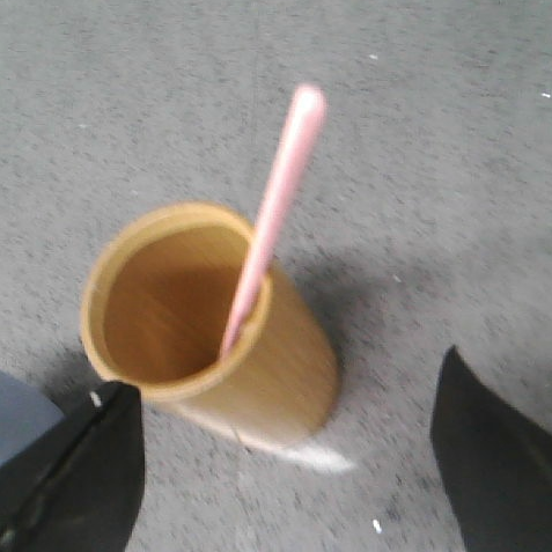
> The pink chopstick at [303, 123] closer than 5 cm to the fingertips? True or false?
false
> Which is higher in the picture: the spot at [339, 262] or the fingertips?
the spot at [339, 262]
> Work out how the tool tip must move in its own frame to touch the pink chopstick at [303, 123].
0.5 cm to the right, 5.2 cm up, 5.8 cm forward
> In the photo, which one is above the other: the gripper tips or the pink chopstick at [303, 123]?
the pink chopstick at [303, 123]
